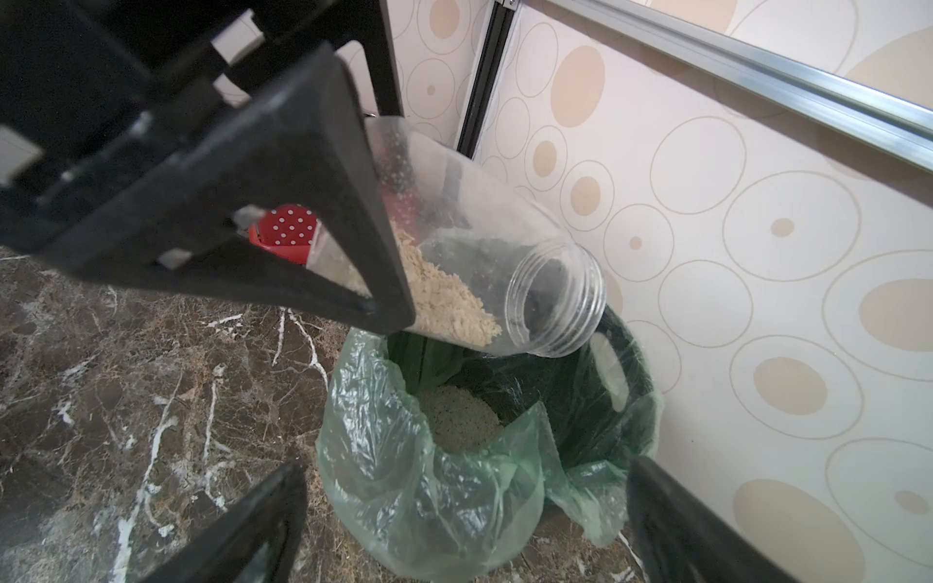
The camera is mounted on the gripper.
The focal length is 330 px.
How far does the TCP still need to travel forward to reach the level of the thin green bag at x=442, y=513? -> 1.9 cm from the fingertips.
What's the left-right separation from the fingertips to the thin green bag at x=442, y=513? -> 1.0 cm to the left, roughly.
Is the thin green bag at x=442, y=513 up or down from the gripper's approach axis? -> Go down.
